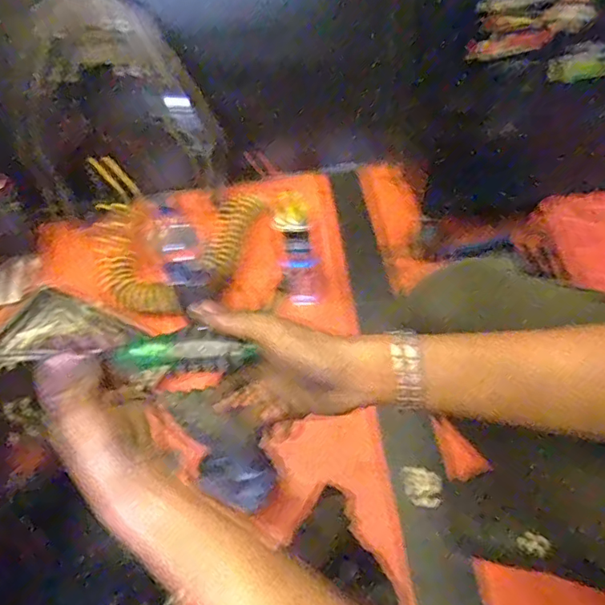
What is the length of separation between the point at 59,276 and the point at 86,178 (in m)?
0.214

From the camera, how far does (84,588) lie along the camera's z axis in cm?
64.8

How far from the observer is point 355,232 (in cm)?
107.5

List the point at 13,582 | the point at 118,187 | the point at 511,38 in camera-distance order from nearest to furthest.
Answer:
the point at 13,582 < the point at 511,38 < the point at 118,187

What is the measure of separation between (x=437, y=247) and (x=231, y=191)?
43.6 centimetres

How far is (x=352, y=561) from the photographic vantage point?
69.4cm

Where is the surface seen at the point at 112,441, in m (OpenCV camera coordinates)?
(-0.146, 0.107, 0.387)

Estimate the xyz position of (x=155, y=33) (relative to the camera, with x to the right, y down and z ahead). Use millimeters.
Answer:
(-253, -462, 843)

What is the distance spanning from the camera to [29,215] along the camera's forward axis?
3.215 feet

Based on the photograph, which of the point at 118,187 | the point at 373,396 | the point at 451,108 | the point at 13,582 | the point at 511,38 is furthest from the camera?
the point at 118,187

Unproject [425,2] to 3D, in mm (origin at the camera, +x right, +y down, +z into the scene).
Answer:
(186, -455, 758)

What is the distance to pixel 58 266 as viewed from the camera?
103.6 centimetres

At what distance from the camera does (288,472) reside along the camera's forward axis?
0.755m

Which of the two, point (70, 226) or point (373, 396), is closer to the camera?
point (373, 396)

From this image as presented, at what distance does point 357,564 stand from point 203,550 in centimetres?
38.6

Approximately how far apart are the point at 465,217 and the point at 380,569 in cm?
62.9

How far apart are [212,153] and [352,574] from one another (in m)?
0.787

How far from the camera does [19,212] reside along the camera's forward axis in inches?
38.08

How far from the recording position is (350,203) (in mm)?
1100

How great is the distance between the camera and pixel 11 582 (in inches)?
24.36

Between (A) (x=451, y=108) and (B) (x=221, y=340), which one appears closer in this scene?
(B) (x=221, y=340)

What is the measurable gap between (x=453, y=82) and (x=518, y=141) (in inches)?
6.04
